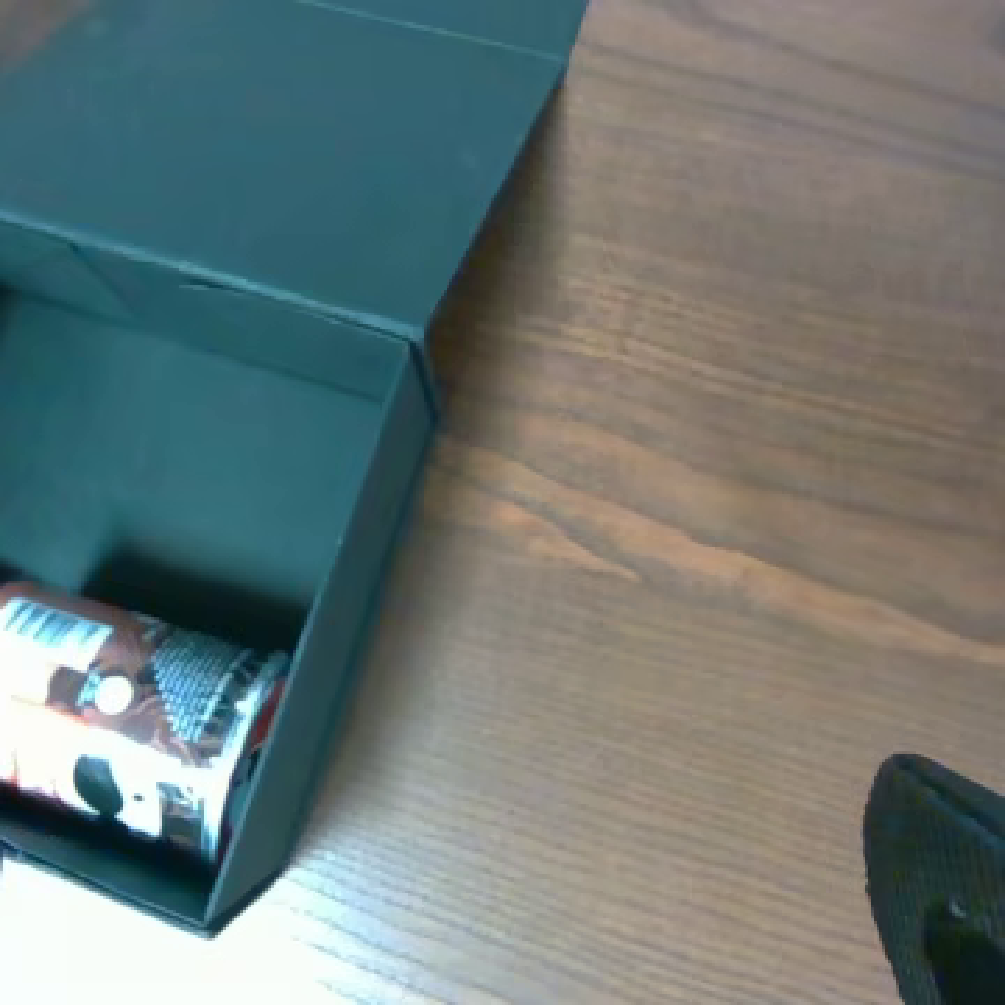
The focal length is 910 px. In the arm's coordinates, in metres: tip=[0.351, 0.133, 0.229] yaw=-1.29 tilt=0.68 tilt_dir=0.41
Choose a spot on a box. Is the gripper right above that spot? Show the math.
Box: pixel (110, 403)
Where the gripper would land: (483, 754)
Error right in the image ≈ -0.148 m
Error up in the image ≈ 0.134 m
Image right, in the arm's axes = (cos(yaw), sin(yaw)) = (cos(-1.29), sin(-1.29)) = (0.277, -0.961)
Image up, in the arm's axes = (-sin(yaw), cos(yaw)) = (0.961, 0.277)
Move = error right × image right + error up × image up = -0.148 × (0.277, -0.961) + 0.134 × (0.961, 0.277) = (0.088, 0.179) m
Goal = tip + move = (0.351, 0.133) + (0.088, 0.179) = (0.439, 0.312) m
Distance to move = √(0.088² + 0.179²) = 0.199 m
Lined up (within 0.02 m)? 0.199 ≥ 0.02, so no
